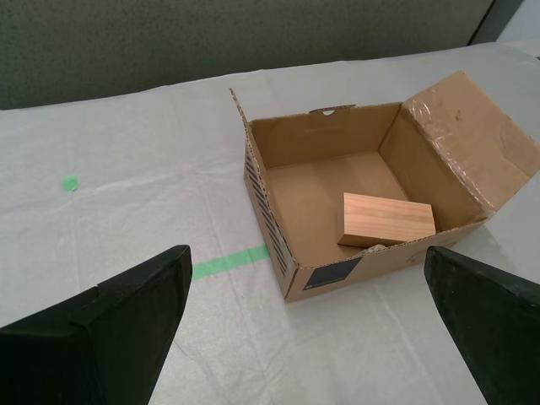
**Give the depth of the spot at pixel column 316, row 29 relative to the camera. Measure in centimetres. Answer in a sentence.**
It's about 86.1 cm away.

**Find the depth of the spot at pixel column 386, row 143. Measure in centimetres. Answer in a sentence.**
I'd say 51.2 cm.

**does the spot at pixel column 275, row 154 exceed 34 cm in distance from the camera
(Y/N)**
Y

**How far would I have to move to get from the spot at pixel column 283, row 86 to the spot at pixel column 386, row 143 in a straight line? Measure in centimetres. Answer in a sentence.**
I'd say 23.2 cm.

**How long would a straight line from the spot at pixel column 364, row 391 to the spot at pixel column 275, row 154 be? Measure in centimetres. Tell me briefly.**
Best guess: 31.0 cm.

